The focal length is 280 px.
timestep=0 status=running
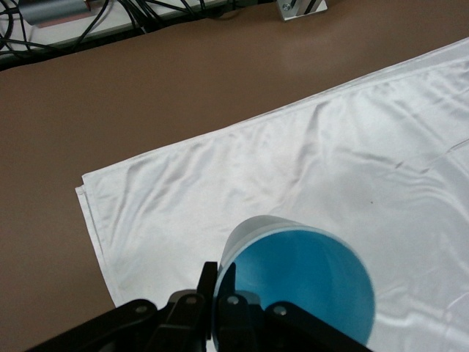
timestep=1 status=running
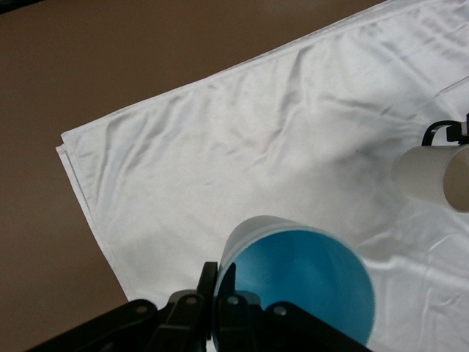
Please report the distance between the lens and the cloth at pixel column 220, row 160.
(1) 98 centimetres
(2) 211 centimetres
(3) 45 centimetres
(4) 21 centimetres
(3) 45 centimetres
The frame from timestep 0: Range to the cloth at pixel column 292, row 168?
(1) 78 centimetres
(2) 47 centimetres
(2) 47 centimetres
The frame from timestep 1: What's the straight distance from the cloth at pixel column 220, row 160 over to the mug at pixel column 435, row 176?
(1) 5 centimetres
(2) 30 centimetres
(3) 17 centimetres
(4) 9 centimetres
(2) 30 centimetres
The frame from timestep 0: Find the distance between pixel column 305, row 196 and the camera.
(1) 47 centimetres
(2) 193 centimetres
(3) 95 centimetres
(1) 47 centimetres
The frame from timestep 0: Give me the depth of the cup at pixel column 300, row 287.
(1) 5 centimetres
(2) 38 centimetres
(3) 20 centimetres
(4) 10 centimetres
(3) 20 centimetres
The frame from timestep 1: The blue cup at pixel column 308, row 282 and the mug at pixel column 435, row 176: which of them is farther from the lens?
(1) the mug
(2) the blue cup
(1) the mug
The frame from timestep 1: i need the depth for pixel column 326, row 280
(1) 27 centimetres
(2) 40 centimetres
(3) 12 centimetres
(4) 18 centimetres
(4) 18 centimetres
